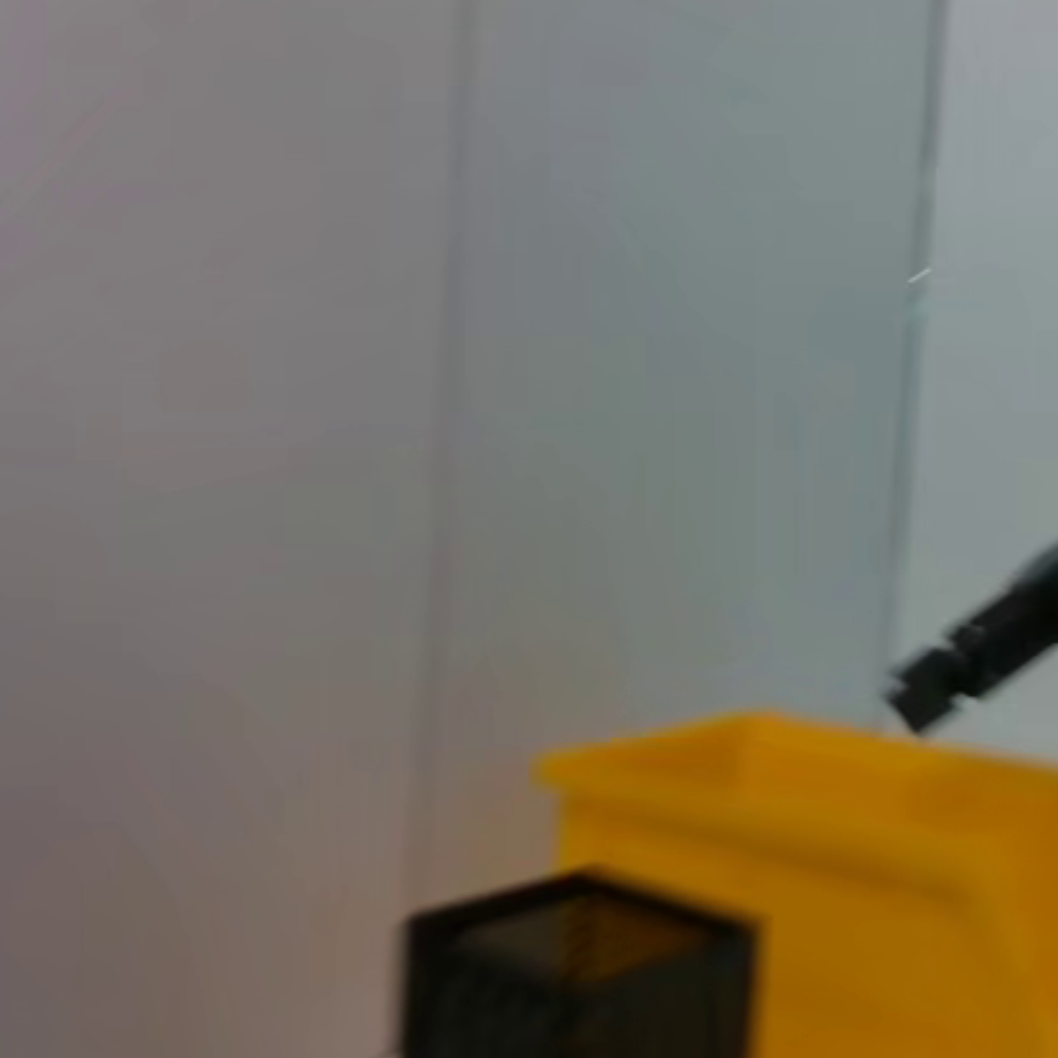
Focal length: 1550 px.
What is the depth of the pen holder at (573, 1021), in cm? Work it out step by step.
Physical size ≈ 9.4 cm
Opposite edges: (403, 1008), (751, 1008)
Apparent size = 751 − 403 = 348 px
Distance = focal length × physical size ÷ apparent size = 1550 × 9.4 ÷ 348 = 41.9 cm
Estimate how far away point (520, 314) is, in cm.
62.7
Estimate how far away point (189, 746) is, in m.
0.51
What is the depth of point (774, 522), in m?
0.82
